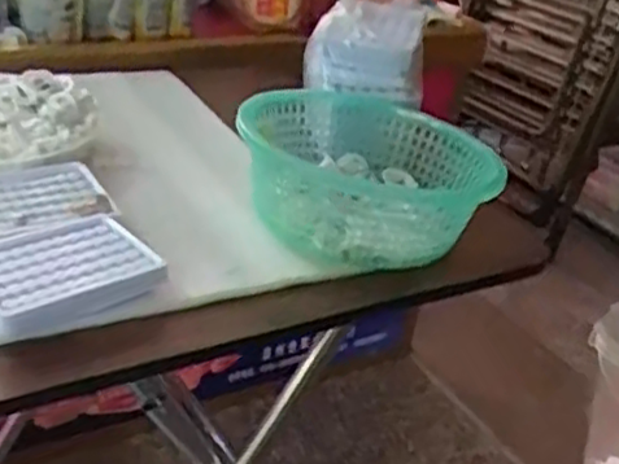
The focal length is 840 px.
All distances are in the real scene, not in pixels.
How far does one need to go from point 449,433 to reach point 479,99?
108.7cm

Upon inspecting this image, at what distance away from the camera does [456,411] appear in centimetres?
164.4

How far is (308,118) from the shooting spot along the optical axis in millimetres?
849

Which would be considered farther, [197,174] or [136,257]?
[197,174]

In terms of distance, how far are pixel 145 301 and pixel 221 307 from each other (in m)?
0.060

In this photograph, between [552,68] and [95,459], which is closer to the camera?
[95,459]

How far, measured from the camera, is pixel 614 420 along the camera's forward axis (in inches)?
17.31

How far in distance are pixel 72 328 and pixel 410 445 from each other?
3.582 feet

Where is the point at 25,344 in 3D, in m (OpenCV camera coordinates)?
(-0.202, 0.080, 0.596)

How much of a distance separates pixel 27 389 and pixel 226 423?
1.085m

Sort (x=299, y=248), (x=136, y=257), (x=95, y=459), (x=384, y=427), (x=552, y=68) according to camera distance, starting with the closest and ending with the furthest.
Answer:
(x=136, y=257) → (x=299, y=248) → (x=95, y=459) → (x=384, y=427) → (x=552, y=68)

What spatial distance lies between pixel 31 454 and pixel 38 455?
1.3 cm

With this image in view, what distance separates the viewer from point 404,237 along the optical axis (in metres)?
0.699

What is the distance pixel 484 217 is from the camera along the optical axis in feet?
6.464

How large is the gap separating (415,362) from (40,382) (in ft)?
4.420

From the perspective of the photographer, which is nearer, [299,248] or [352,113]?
[299,248]

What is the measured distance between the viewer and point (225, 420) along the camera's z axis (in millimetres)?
1602

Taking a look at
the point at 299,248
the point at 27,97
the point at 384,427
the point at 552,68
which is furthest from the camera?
the point at 552,68

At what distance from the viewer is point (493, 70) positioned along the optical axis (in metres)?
2.310

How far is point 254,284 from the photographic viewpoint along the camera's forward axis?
68.3 centimetres

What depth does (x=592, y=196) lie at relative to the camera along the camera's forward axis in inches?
90.76

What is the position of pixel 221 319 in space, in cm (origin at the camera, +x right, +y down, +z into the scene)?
(-6.8, 6.8, 64.9)

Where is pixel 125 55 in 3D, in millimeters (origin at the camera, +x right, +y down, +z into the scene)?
(-263, -253, 1198)
